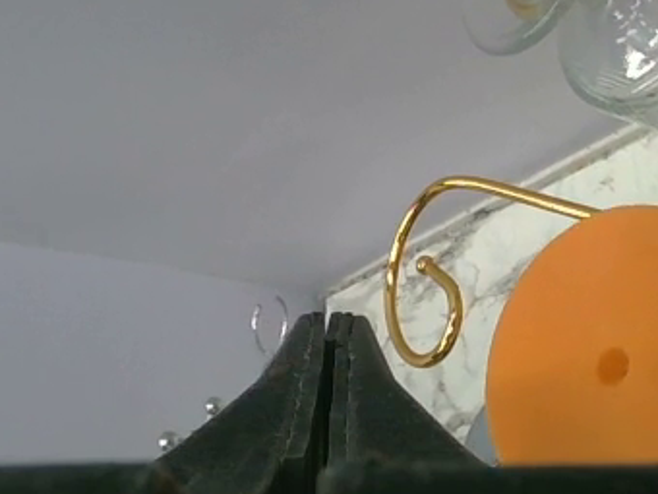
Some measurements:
Operator: How far away from the viewer does the spot at <198, 446> sit? Give it in millimeters. Tell me briefly.
Robot: Looks like 86 mm.
Operator: Give me the depth of the spot at <235, 297>. Give it in millimeters. Tell me briefly.
Robot: It's about 1021 mm away.
Operator: i need the depth for the spot at <345, 124>
Give it in millimeters. Tell me briefly.
Robot: Around 645 mm.
Operator: Please report how much more distance separates the camera from the spot at <186, 365> than from the spot at <273, 403>. Give it in millimeters. Tell me briefly.
Robot: It's 862 mm farther away.
